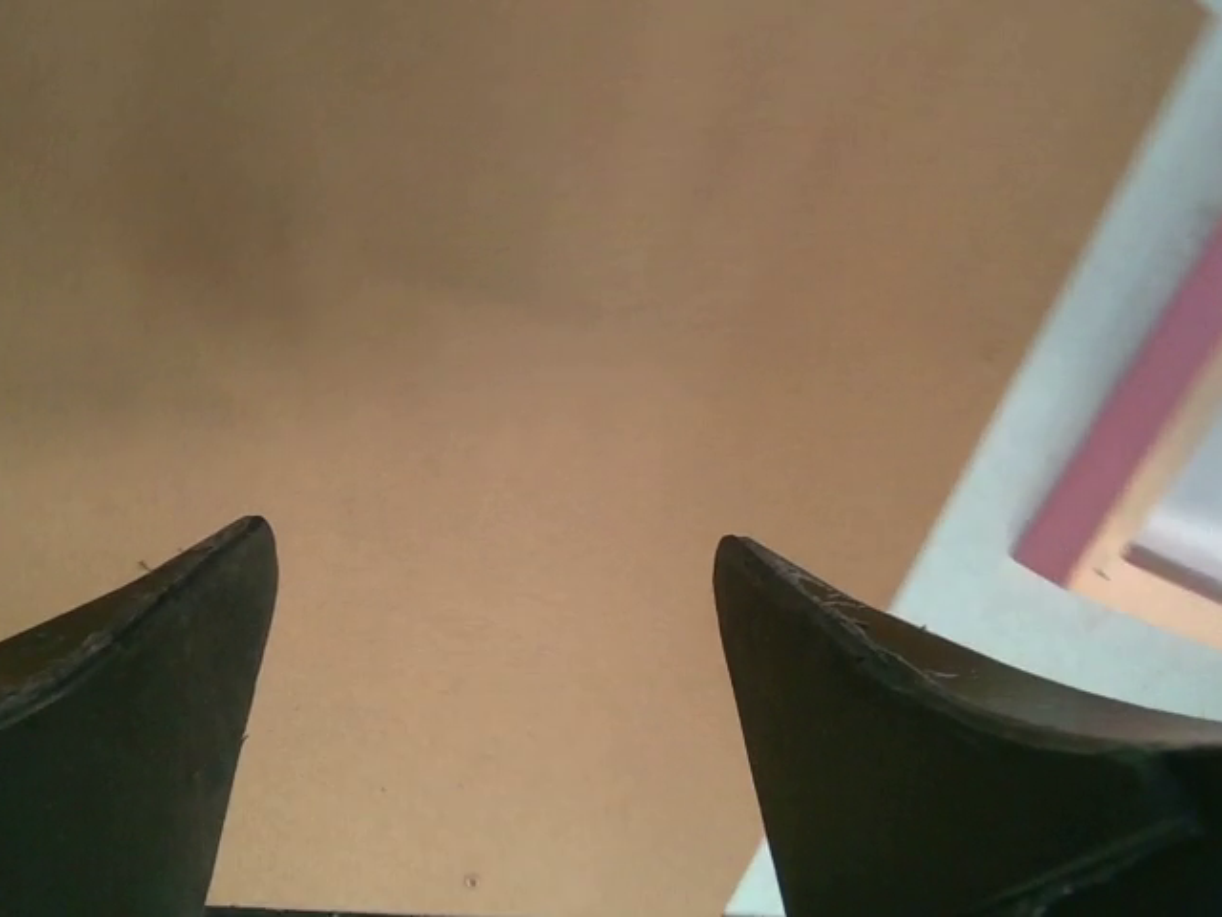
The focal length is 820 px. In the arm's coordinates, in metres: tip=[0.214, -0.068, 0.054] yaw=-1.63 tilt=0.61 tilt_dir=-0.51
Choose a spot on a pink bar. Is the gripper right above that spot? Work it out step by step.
Pink bar: pixel (1217, 291)
Going straight down, the gripper lands at: (432, 472)
Gap right in the image ≈ 0.232 m
Gap up in the image ≈ 0.033 m
Image right, in the arm's axes = (cos(yaw), sin(yaw)) = (cos(-1.63), sin(-1.63)) = (-0.059, -0.998)
Image up, in the arm's axes = (-sin(yaw), cos(yaw)) = (0.998, -0.059)
Move = gap right × image right + gap up × image up = 0.232 × (-0.059, -0.998) + 0.033 × (0.998, -0.059) = (0.019, -0.233) m
New position = tip + move = (0.214, -0.068) + (0.019, -0.233) = (0.233, -0.301) m
Distance to move = √(0.019² + (-0.233)²) = 0.234 m
Lined up (within 0.02 m)? 0.234 ≥ 0.02, so no
